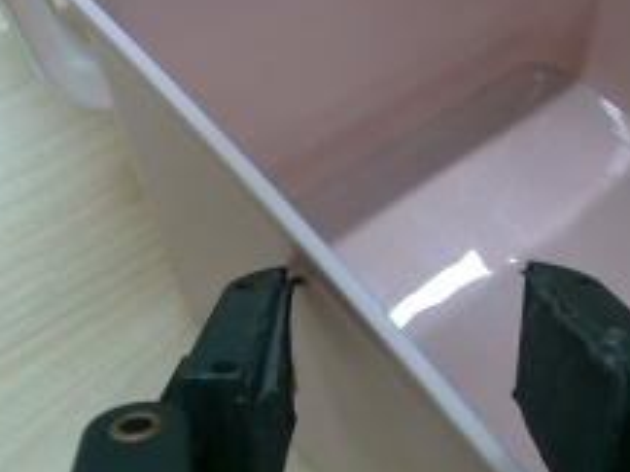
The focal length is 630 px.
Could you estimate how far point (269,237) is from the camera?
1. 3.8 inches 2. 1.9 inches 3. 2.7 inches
1

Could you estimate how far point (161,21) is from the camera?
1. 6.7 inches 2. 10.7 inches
1

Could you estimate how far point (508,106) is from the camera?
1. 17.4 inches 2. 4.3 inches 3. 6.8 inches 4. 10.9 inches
4

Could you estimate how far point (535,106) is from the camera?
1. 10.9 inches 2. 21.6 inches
1

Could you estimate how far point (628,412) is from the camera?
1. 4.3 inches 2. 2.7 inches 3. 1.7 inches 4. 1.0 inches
2

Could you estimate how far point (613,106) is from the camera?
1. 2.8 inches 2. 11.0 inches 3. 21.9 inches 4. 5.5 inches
2

